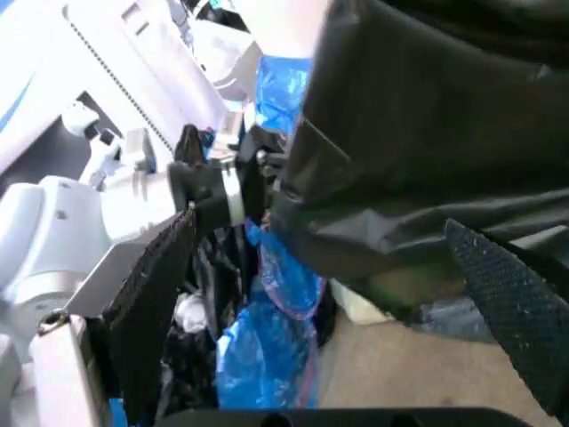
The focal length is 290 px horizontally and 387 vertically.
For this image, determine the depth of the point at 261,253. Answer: 0.683 metres.
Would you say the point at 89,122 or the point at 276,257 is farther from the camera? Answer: The point at 89,122.
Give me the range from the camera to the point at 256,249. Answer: 0.707 metres.
